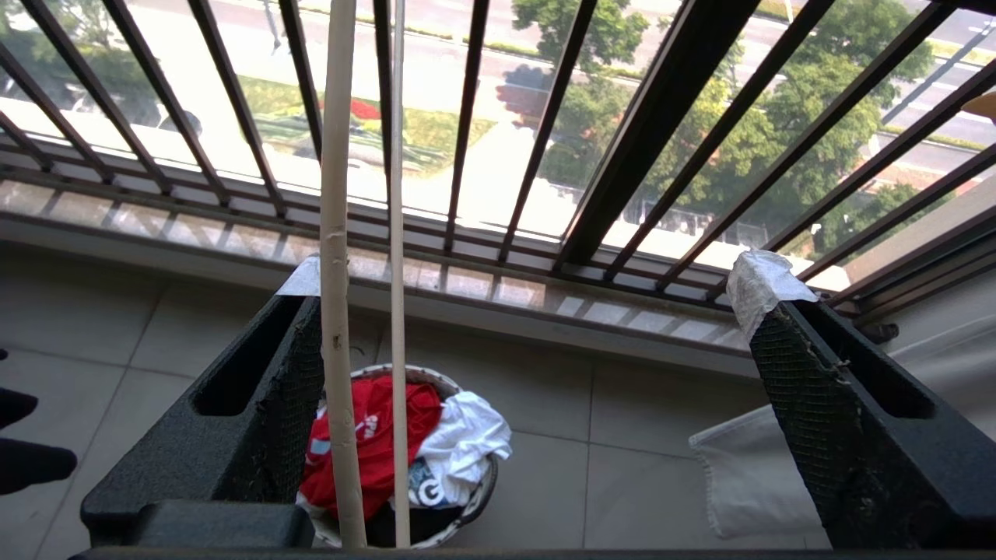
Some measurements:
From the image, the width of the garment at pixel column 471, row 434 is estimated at 128mm.
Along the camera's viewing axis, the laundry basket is 1013mm out.
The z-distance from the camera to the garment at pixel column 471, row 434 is 945mm.
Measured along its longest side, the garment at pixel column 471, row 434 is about 204mm.
